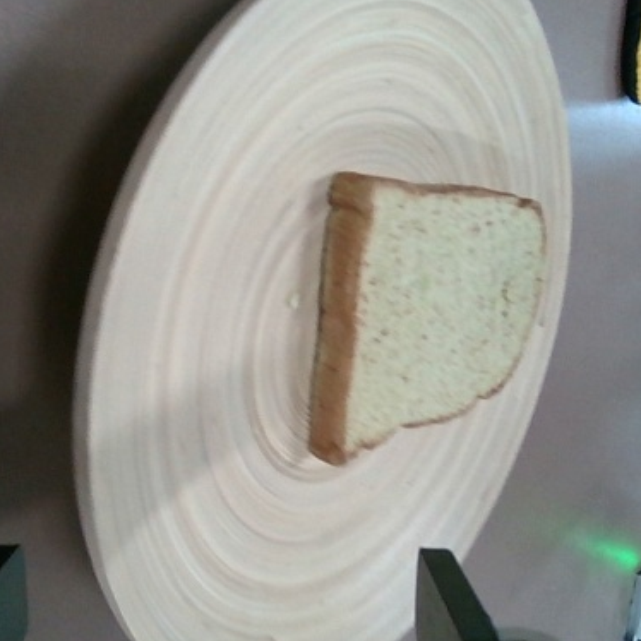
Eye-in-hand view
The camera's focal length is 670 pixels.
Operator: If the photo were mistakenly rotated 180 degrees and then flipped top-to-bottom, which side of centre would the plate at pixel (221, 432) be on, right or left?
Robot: Right
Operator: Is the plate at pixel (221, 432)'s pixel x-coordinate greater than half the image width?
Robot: No
